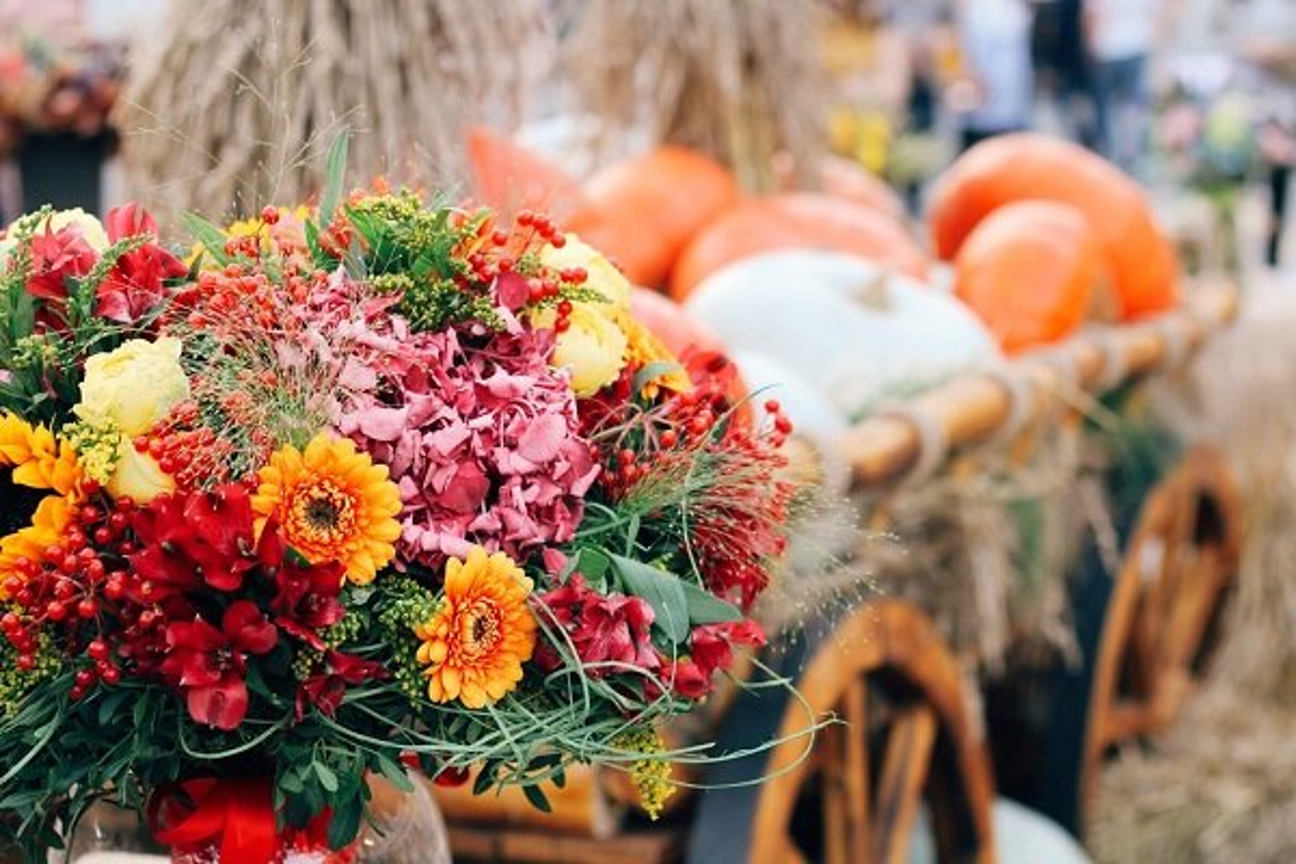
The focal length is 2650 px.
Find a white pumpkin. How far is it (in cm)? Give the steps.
Pixel: (841, 325)
Edges: (694, 292), (996, 357)
Size in pixels = √((996 − 694)² + (357 − 292)²) = 309 px
Actual size ≈ 36.7 cm
Distance = focal length × actual size ÷ size in pixels = 2650 × 36.7 ÷ 309 = 314.7 cm
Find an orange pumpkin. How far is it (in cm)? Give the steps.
Pixel: (798, 234)
Edges: (690, 243), (903, 230)
Size in pixels = √((903 − 690)² + (243 − 230)²) = 213 px
Actual size ≈ 28.6 cm
Distance = focal length × actual size ÷ size in pixels = 2650 × 28.6 ÷ 213 = 355.8 cm
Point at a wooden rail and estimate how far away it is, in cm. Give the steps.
Pixel: (1031, 383)
Edges: (849, 461), (1234, 305)
Size in pixels = √((1234 − 849)² + (461 − 305)²) = 415 px
Actual size ≈ 48.0 cm
Distance = focal length × actual size ÷ size in pixels = 2650 × 48.0 ÷ 415 = 306.5 cm
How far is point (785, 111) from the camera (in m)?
3.713
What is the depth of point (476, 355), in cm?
204.5
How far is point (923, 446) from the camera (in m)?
2.821
